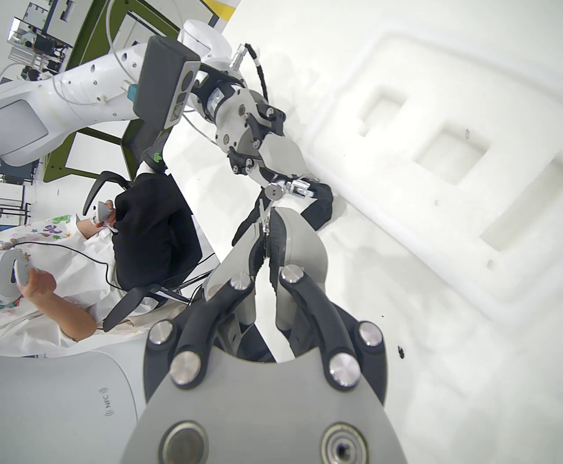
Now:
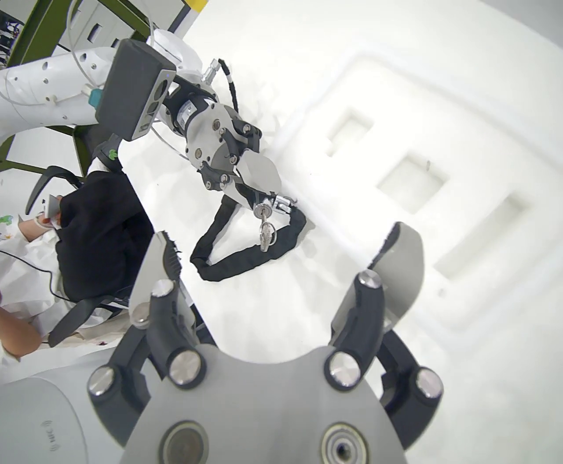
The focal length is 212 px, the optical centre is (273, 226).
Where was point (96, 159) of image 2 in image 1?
[143, 162]
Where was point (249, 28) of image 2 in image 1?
[278, 25]
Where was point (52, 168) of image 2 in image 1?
[105, 173]
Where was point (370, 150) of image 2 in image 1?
[405, 125]
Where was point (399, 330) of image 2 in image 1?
[443, 309]
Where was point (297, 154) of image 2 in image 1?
[330, 136]
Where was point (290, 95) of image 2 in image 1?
[321, 82]
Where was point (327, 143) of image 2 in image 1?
[361, 123]
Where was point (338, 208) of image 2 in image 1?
[374, 185]
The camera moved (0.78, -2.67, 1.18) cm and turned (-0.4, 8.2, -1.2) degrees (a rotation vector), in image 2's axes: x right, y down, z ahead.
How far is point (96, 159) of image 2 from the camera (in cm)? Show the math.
Same point in image 1: (143, 162)
Lens distortion: small
Corrected for the turn = (143, 162) rotated by (0.4, -8.2, 1.2) degrees = (98, 150)
Shift in y = 150 - 159 = -9 px, too small to triangulate
Depth by eye ≈ 63.9 cm
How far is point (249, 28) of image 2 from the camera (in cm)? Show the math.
Same point in image 1: (278, 25)
Lens distortion: too large to triangulate
Depth by eye ≈ 35.0 cm
